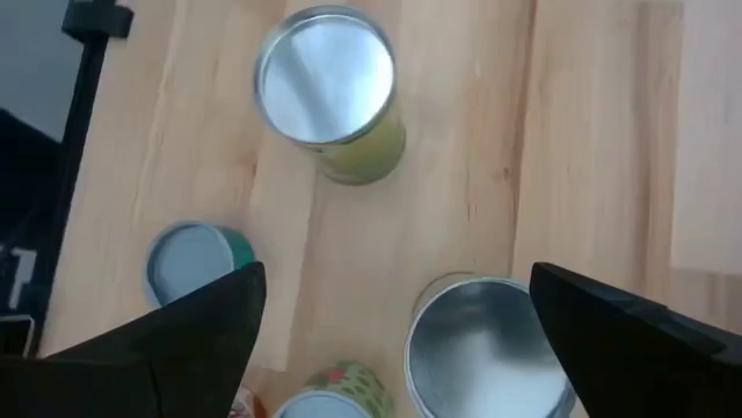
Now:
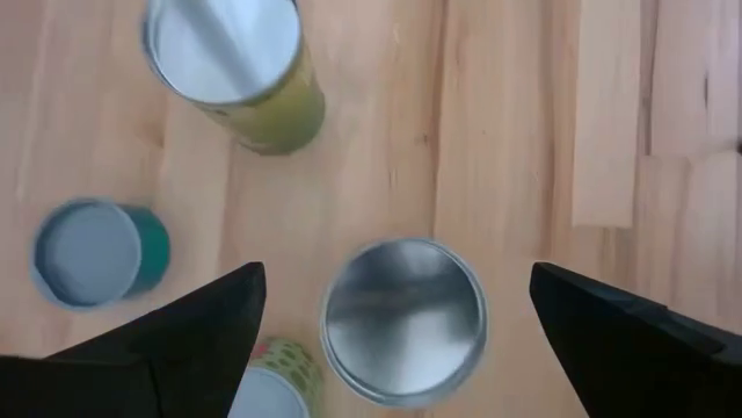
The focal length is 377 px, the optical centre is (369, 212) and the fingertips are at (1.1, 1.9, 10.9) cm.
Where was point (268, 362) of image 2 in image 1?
[344, 388]
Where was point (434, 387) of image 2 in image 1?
out of view
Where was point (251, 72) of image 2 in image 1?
[345, 114]
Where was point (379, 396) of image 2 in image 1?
out of view
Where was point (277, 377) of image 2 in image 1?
[354, 405]
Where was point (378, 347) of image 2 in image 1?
[461, 386]
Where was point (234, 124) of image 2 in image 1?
[323, 158]
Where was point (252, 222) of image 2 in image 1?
[332, 246]
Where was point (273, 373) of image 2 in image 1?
[349, 400]
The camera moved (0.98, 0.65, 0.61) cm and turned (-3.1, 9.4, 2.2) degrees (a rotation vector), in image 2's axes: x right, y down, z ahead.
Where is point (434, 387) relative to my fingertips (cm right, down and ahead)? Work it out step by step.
Match in image 1: out of view, so can't triangulate
Estimated depth ≈ 15.0 cm
Right of the camera = (x − centre x) × depth / focal length = (434 − 369) × 15.0 / 377 = 2.6 cm
Down from the camera = (y − centre y) × depth / focal length = (387 − 212) × 15.0 / 377 = 7.0 cm
Offset = (right, down, depth) − fingertips = (2.6, 7.0, 15.0) − (1.1, 1.9, 10.9) = (1.5, 5.1, 4.1) cm
Between the fingers? no
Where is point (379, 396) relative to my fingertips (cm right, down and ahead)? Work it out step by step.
Match in image 1: out of view, so can't triangulate
Estimated depth ≈ 15.1 cm
Right of the camera = (x − centre x) × depth / focal length = (379 − 369) × 15.1 / 377 = 0.4 cm
Down from the camera = (y − centre y) × depth / focal length = (396 − 212) × 15.1 / 377 = 7.4 cm
Offset = (right, down, depth) − fingertips = (0.4, 7.4, 15.1) − (1.1, 1.9, 10.9) = (-0.7, 5.5, 4.2) cm
Between the fingers? no
